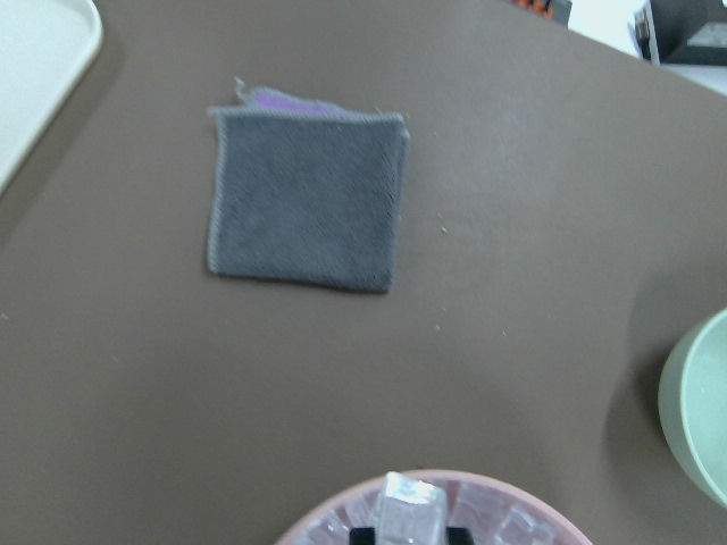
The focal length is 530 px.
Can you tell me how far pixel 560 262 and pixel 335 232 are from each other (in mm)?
161

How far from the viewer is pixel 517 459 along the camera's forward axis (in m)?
0.34

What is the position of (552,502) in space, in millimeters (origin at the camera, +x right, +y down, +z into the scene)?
(122, 150, 340)

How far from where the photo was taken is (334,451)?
1.093 ft

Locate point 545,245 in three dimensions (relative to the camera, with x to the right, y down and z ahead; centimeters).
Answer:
(12.9, -1.8, 37.4)

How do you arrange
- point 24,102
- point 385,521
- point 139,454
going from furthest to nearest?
point 24,102 → point 139,454 → point 385,521

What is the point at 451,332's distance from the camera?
35.5cm

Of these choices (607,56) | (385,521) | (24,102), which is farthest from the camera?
(607,56)

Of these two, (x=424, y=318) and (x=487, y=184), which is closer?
(x=424, y=318)

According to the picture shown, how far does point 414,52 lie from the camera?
1.288 ft

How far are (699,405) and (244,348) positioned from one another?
1.003 ft

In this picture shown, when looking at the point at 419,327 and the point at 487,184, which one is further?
the point at 487,184

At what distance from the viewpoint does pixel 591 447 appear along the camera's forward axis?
0.35 metres

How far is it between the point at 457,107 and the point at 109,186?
0.25 metres

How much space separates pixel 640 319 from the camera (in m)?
0.37

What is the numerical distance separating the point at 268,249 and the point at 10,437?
192 mm

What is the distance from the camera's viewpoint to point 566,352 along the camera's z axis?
1.181 ft

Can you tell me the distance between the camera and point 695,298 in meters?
0.38

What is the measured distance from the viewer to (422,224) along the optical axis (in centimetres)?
36.8

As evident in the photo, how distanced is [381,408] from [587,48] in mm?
316

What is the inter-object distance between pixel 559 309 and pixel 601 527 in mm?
143

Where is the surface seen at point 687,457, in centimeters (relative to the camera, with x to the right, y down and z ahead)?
(18.7, 10.8, 30.3)

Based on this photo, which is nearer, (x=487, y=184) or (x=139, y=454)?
(x=139, y=454)
